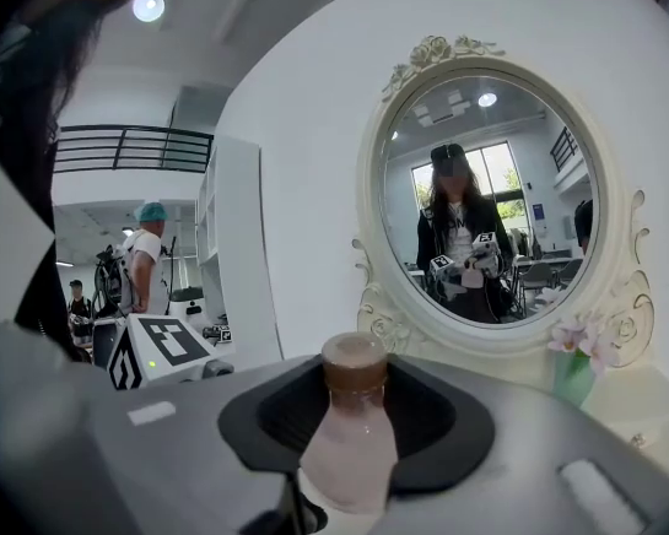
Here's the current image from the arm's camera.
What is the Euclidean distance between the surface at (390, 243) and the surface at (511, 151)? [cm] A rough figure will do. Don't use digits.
thirty-four centimetres
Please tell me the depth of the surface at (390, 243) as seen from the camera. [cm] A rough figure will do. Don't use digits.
forty-three centimetres
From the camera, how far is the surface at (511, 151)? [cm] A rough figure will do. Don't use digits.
twenty-three centimetres
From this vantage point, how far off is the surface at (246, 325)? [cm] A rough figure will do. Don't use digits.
eighty-nine centimetres
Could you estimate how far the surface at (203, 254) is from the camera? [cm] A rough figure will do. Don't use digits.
one hundred thirty-five centimetres
